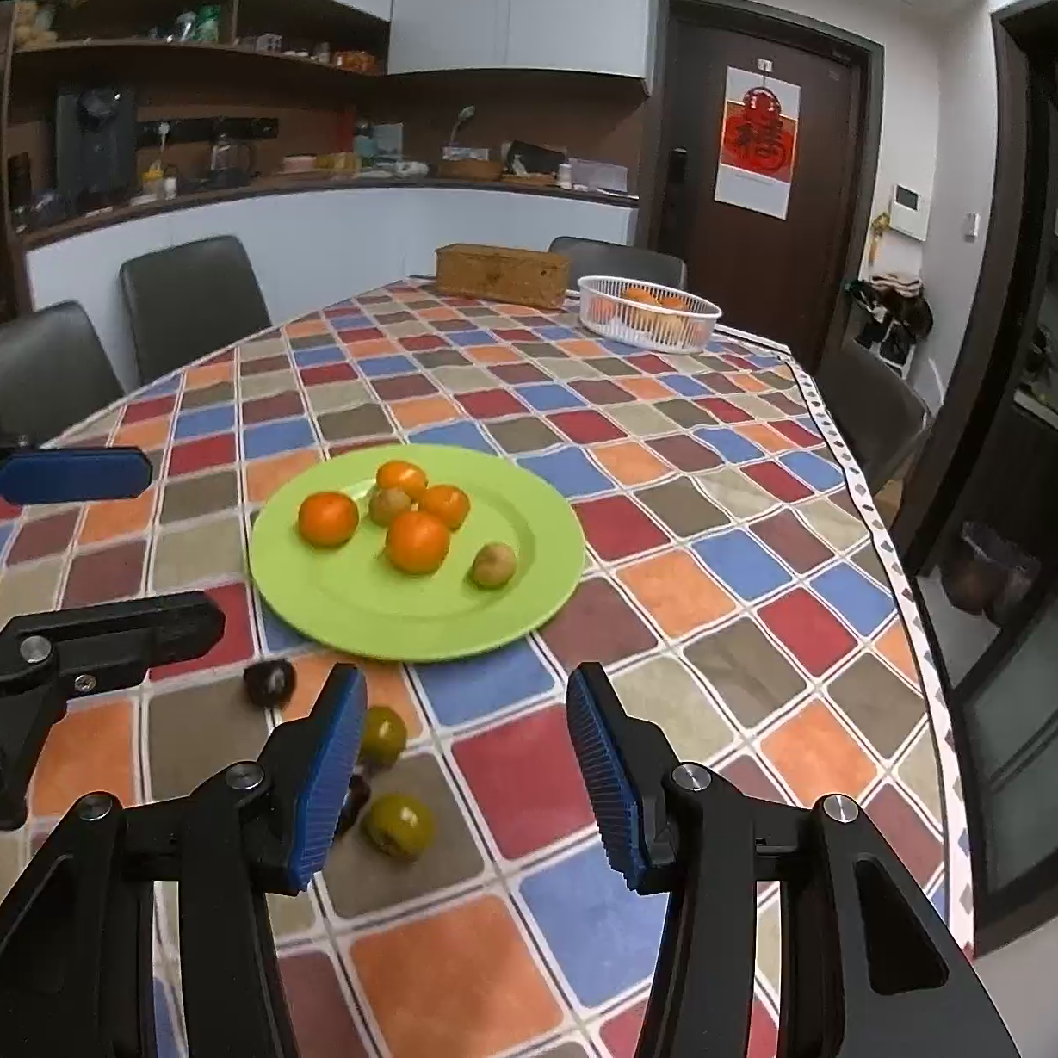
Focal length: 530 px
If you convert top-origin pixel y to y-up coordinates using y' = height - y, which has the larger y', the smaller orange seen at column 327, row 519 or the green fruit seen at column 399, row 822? the smaller orange
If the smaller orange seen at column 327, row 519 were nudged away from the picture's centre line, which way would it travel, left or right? left
